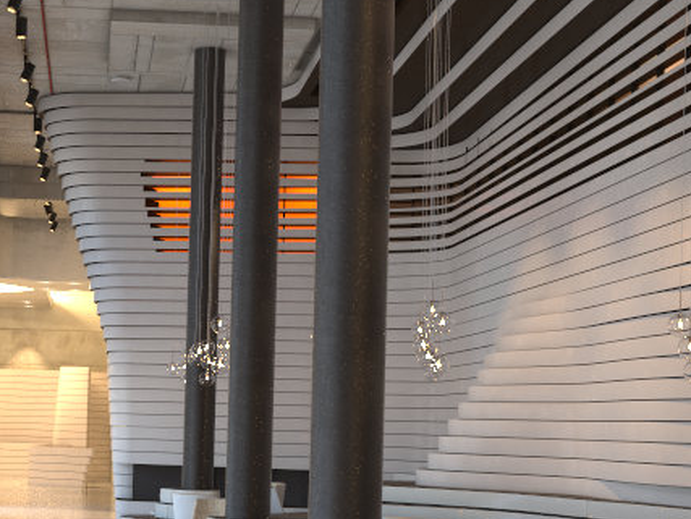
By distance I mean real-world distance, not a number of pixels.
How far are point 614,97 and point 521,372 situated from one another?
9.29ft

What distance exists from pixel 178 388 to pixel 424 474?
235 inches

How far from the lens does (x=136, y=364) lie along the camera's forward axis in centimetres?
2017

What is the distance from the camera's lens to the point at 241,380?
1157cm

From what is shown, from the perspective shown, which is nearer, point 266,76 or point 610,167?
point 266,76

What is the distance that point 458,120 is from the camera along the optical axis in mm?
18509

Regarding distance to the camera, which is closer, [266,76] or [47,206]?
[266,76]

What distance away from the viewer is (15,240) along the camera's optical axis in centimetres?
3219

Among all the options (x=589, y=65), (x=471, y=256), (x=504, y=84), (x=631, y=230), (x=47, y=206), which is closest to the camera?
(x=631, y=230)

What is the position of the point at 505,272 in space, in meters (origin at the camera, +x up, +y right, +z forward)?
(-0.17, 1.81, 16.78)

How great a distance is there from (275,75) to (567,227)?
414 cm

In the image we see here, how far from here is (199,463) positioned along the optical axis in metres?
16.7

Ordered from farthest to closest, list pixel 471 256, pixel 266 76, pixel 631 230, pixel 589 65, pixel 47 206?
pixel 47 206, pixel 471 256, pixel 589 65, pixel 631 230, pixel 266 76

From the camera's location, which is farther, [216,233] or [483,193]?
[483,193]

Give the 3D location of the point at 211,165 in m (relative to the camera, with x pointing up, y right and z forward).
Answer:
(1.12, -1.61, 17.14)

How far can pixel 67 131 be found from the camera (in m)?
20.2

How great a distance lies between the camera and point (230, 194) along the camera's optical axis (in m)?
20.2

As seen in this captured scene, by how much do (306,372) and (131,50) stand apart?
522 cm

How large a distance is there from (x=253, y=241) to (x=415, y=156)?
8.87m

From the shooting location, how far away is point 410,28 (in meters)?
16.3

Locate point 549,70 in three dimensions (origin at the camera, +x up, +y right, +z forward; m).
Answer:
(2.01, 2.15, 16.01)

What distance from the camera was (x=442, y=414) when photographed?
1920cm

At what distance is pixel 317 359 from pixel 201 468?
31.8 feet
